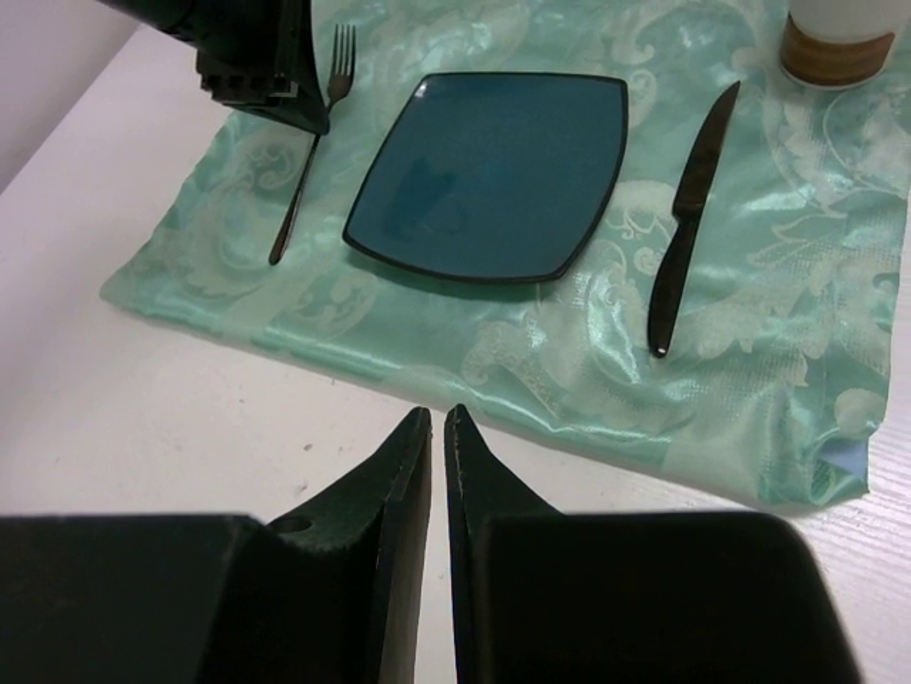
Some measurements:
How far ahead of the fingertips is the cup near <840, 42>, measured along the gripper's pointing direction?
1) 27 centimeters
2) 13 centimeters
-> 1
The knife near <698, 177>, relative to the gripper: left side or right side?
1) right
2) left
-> 1
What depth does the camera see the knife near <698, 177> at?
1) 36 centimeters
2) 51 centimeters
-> 1
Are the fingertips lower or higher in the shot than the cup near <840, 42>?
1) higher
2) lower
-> 2
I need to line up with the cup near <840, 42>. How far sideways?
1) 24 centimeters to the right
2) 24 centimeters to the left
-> 1
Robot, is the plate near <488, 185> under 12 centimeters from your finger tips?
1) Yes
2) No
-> 2
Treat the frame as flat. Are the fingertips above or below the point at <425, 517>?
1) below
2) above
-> 2
